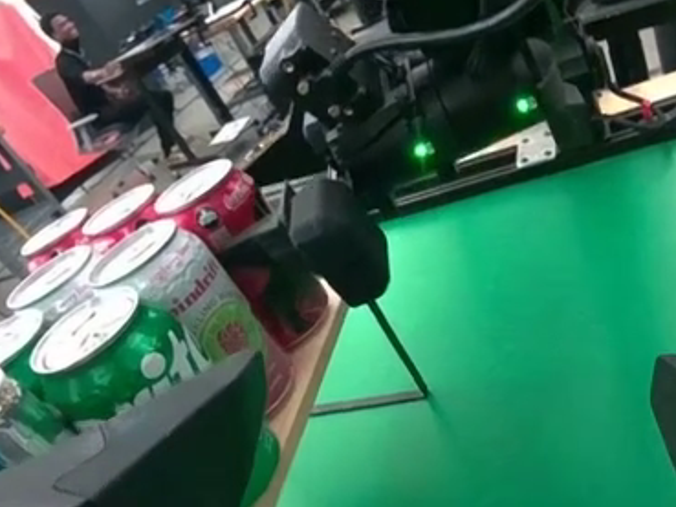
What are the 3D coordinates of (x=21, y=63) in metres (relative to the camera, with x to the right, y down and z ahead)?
(-2.452, -1.482, 4.964)

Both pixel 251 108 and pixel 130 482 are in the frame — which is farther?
pixel 251 108

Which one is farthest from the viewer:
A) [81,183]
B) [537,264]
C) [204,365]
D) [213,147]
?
[81,183]

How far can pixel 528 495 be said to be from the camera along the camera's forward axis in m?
0.39

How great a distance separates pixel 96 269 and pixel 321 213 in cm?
13.5

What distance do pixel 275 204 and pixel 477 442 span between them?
9.58 inches

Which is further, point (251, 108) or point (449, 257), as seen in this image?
point (251, 108)

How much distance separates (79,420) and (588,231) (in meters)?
0.50

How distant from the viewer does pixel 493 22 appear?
0.27m

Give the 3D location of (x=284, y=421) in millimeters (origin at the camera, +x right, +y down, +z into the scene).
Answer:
(-30, 99, 351)

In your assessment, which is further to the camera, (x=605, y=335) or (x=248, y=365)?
(x=605, y=335)

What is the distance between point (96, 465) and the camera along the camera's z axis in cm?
6.7

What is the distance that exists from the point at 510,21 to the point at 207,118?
4.94 m

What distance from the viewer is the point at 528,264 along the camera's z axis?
59.5 cm

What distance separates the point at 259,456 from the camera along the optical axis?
1.019 ft

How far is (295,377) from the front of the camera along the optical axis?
381 mm

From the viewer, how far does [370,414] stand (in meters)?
0.54

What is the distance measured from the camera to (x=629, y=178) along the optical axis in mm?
628

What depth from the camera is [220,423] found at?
0.288 feet

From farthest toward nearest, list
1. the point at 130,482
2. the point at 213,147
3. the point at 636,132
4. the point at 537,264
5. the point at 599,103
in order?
1. the point at 213,147
2. the point at 599,103
3. the point at 636,132
4. the point at 537,264
5. the point at 130,482

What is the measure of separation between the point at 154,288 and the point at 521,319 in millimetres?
349

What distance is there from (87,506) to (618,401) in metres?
0.43

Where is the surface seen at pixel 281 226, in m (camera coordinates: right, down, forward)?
(-0.030, -0.015, 0.329)
